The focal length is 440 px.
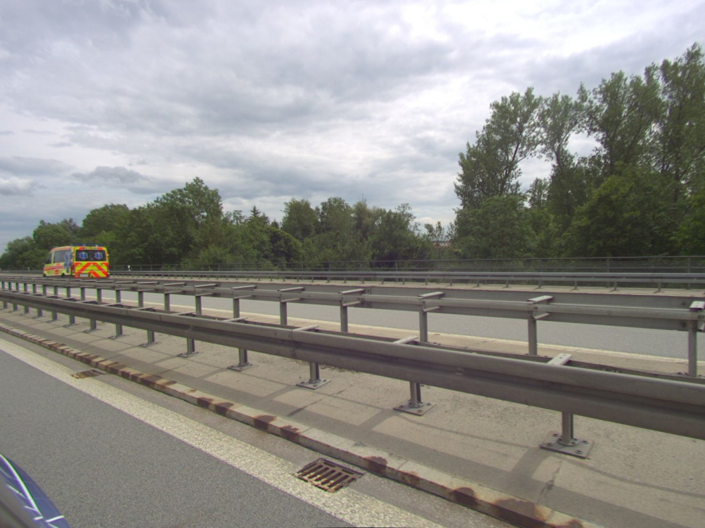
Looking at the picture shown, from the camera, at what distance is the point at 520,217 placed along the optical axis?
3768 centimetres

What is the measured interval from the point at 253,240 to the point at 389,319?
6033 centimetres

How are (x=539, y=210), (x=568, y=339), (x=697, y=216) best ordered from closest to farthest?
(x=568, y=339), (x=697, y=216), (x=539, y=210)

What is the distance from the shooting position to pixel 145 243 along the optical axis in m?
65.9

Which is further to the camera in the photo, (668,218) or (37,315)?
(668,218)

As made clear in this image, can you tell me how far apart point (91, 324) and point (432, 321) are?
7.65 metres

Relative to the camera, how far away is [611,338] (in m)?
5.97

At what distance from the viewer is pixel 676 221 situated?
3241cm

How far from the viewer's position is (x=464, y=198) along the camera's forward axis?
52.3 meters

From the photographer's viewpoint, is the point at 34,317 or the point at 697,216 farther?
the point at 697,216

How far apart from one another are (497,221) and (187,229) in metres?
48.1

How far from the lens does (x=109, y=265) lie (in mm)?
23126

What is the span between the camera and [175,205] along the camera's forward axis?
67.4 m

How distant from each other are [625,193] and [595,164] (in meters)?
25.1

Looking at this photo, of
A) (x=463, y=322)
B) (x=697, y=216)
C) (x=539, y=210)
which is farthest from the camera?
(x=539, y=210)

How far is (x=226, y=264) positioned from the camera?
50.4 meters

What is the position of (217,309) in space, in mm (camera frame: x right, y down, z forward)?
(-3328, 1115, 11030)

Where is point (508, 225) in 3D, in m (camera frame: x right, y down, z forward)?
(12.69, -3.07, 35.28)

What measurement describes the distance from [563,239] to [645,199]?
28.9 ft

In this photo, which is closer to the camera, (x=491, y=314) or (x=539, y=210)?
(x=491, y=314)

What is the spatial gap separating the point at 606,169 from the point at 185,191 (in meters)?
60.2

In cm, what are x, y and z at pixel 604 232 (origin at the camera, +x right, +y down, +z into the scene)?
(1904, -235, 3254)

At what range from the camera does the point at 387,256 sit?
71.7 metres
